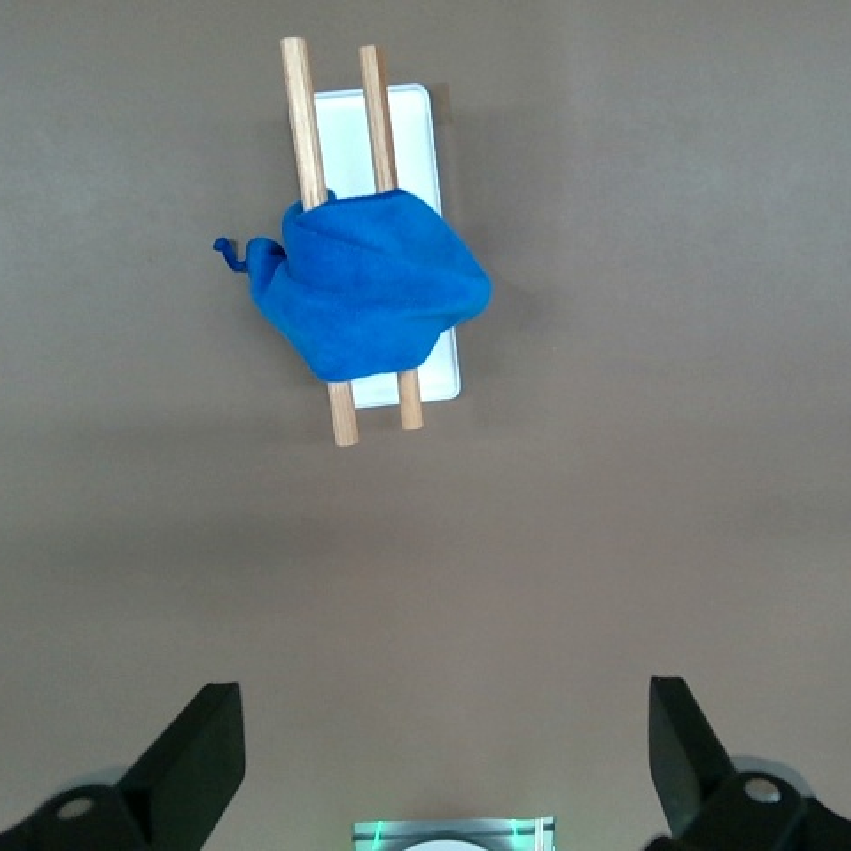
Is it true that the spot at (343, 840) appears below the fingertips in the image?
Yes.
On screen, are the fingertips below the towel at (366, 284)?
Yes.
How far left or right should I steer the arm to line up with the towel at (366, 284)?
From here, 6.7 centimetres to the left.
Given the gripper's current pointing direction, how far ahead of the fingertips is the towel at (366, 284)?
26.2 centimetres or so.
